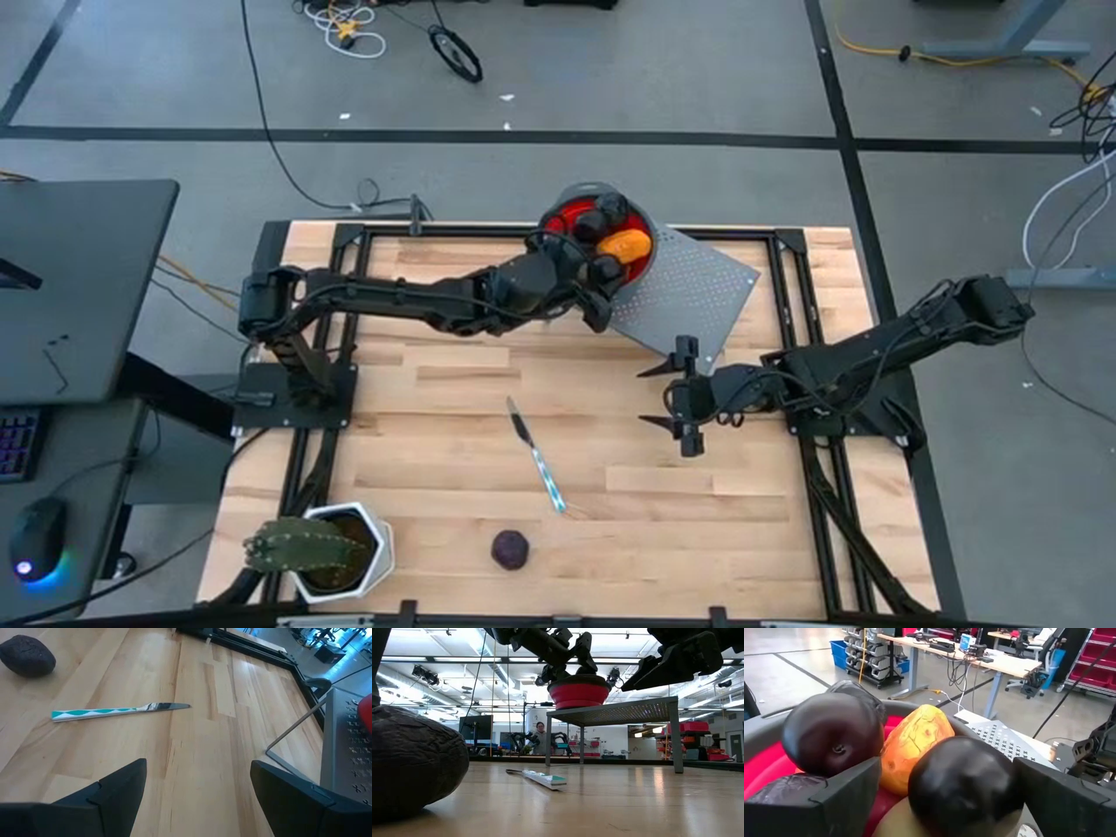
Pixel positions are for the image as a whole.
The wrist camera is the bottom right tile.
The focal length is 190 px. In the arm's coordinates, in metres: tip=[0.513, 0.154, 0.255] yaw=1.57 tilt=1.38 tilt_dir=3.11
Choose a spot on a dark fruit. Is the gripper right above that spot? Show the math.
Dark fruit: at (962, 782)
Spot straight below the gripper: (949, 767)
Gap right in the image: about 0.003 m
Gap up in the image: about -0.022 m
Image right, in the arm's axes = (cos(yaw), sin(yaw)) = (cos(1.57), sin(1.57)) = (0.001, 1.000)
Image up, in the arm's axes = (-sin(yaw), cos(yaw)) = (-1.000, 0.001)
Move = gap right * image right + gap up * image up = 0.003 * (0.001, 1.000) + (-0.022) * (-1.000, 0.001) = (0.022, 0.003) m
Goal = tip + move = (0.513, 0.154) + (0.022, 0.003) = (0.535, 0.157) m
Distance to move = sqrt(0.022^2 + 0.003^2) = 0.022 m
Lined up (within 0.02 m)? 0.022 >= 0.02, so no
